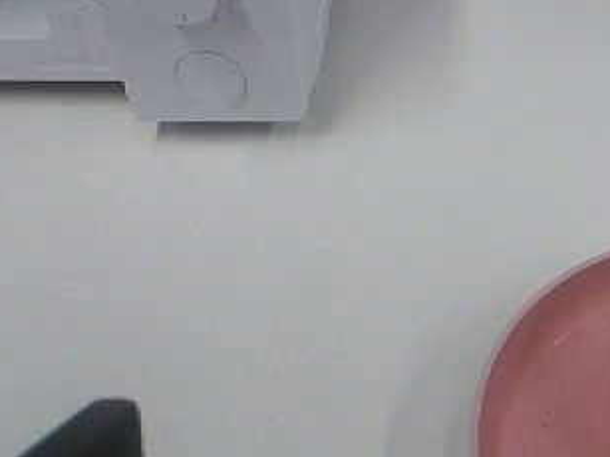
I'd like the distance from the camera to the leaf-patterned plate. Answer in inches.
No leaf-patterned plate in view, so I can't say.
Give me the depth of the pink plate. Answer in inches.
~14.9 inches
Depth to pixel (48, 358), please. Answer in inches.
~17.9 inches
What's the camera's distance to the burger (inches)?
I can't spot any burger.
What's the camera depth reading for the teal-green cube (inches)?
I don't see any teal-green cube in this image.
